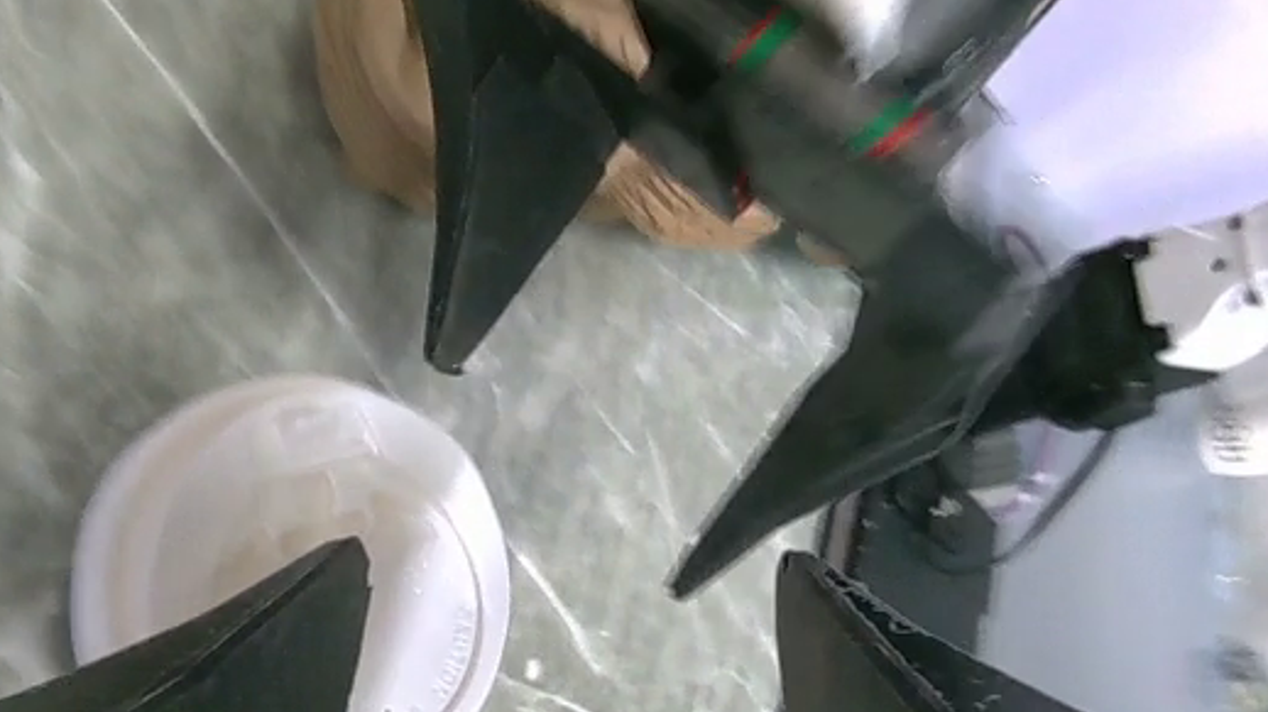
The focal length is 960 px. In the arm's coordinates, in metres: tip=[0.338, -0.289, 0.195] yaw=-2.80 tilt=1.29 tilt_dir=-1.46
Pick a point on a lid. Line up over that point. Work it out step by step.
Lid: at (275, 468)
Spot straight below the gripper: (401, 616)
Gap right in the image: about -0.031 m
Gap up in the image: about 0.024 m
Image right, in the arm's axes = (cos(yaw), sin(yaw)) = (cos(-2.80), sin(-2.80)) = (-0.942, -0.335)
Image up, in the arm's axes = (-sin(yaw), cos(yaw)) = (0.335, -0.942)
Move = gap right * image right + gap up * image up = -0.031 * (-0.942, -0.335) + 0.024 * (0.335, -0.942) = (0.037, -0.012) m
Target = tip + move = (0.338, -0.289) + (0.037, -0.012) = (0.375, -0.301) m
Distance to move = sqrt(0.037^2 + (-0.012)^2) = 0.039 m
Lined up already (within 0.02 m)? 0.039 >= 0.02, so no
